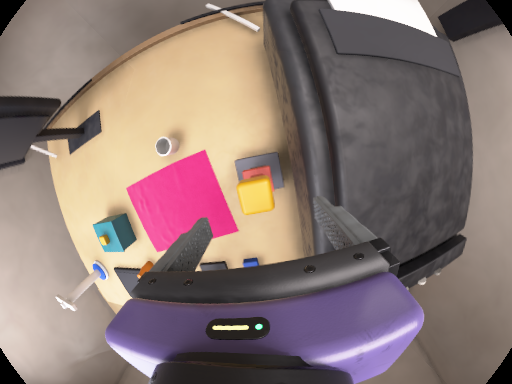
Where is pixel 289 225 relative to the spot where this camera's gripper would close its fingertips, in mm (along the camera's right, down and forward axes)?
(101, 79, 374)

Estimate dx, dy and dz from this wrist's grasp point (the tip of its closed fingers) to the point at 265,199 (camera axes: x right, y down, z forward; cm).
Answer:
(0.8, -1.6, 7.9)

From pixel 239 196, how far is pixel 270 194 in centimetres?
4.6

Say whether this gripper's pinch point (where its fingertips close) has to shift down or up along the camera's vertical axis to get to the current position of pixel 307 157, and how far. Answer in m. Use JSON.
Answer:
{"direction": "up", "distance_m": 0.086}

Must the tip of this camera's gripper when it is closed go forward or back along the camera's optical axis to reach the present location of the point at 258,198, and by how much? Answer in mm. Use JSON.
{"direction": "forward", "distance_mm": 80}

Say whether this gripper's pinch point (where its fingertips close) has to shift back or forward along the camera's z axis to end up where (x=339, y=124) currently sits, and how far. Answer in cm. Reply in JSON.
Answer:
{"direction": "forward", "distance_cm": 5.1}

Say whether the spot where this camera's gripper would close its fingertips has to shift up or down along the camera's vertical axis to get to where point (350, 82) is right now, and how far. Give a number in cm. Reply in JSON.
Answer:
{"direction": "up", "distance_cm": 19.6}

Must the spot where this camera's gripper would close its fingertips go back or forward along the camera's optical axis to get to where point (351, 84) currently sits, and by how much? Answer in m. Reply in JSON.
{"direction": "forward", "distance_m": 0.033}

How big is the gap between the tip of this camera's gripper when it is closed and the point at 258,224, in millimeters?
385

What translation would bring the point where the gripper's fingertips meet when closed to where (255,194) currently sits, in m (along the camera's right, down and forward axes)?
(-0.006, -0.024, 0.078)

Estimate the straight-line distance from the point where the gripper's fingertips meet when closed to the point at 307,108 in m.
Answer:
0.202

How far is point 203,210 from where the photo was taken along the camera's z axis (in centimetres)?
55.7

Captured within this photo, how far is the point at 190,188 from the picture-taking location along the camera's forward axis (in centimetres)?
54.1

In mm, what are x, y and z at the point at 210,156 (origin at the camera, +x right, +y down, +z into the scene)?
(-134, -105, 514)

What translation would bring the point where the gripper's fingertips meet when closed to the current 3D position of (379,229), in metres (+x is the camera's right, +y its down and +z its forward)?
(0.222, 0.042, 0.090)

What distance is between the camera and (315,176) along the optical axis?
29.9 cm

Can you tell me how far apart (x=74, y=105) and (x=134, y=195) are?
60.1 cm

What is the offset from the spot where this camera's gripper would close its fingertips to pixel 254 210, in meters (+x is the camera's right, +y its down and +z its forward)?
(-0.008, 0.000, 0.085)

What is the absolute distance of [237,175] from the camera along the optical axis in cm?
52.5

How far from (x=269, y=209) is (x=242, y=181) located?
0.059m
